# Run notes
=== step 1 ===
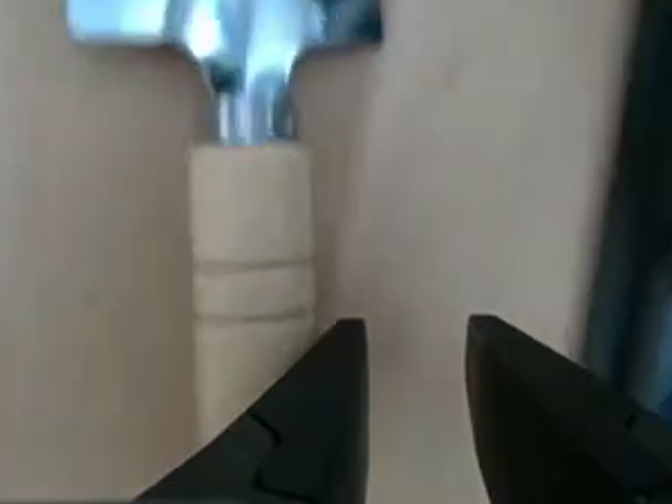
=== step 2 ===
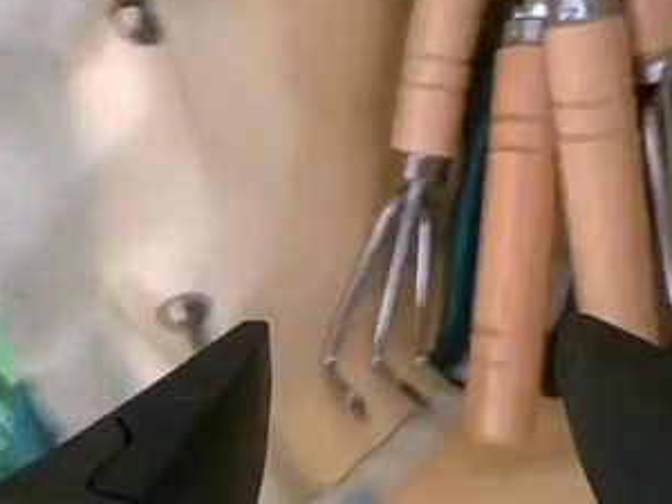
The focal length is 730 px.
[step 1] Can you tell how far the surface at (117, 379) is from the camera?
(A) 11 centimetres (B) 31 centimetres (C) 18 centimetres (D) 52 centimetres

(A) 11 centimetres

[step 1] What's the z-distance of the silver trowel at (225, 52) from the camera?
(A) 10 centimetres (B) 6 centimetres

(A) 10 centimetres

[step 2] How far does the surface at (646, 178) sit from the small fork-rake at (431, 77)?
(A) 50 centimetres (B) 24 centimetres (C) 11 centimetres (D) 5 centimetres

(D) 5 centimetres

